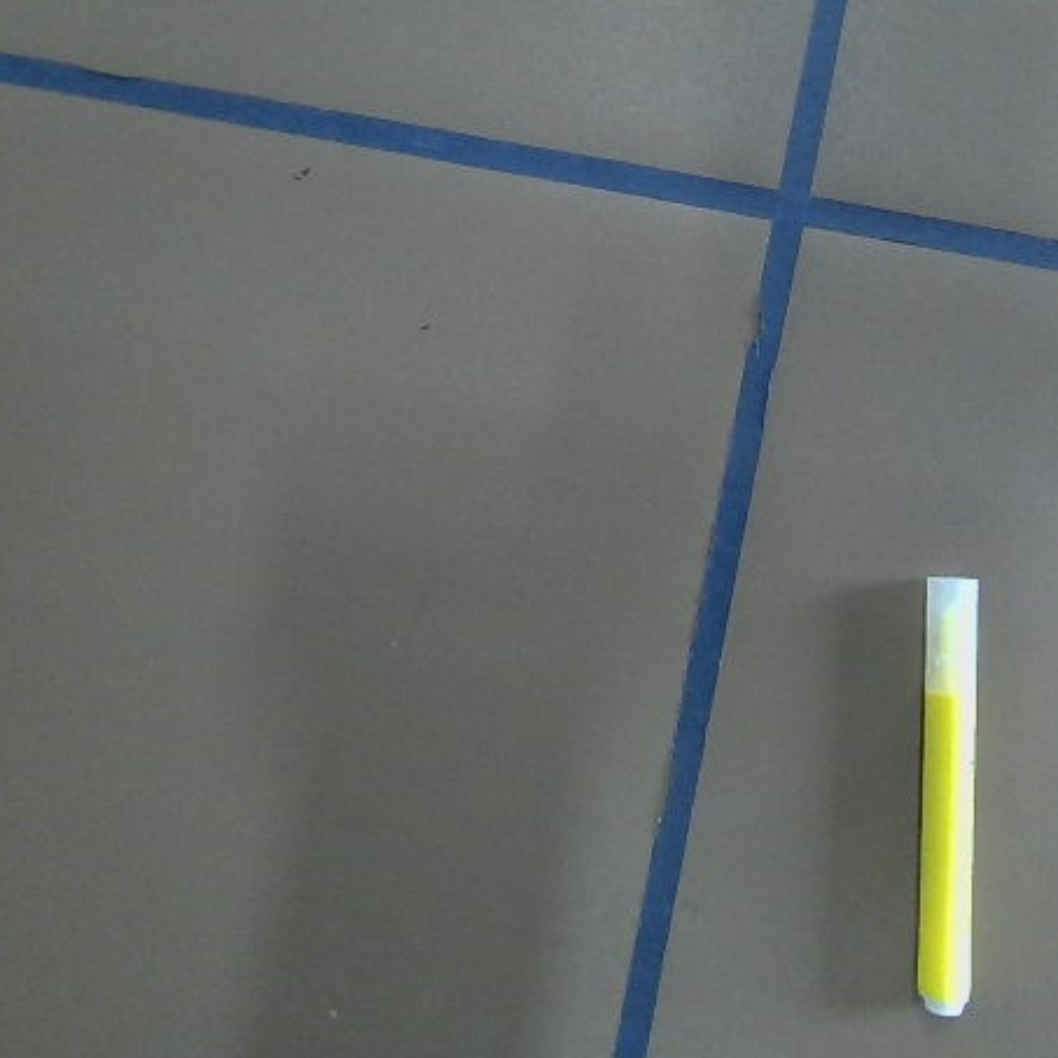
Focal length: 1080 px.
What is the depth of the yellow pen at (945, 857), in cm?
33.2
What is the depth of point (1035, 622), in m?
0.347
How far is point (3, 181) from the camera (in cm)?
35.9
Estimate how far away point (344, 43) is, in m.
0.360
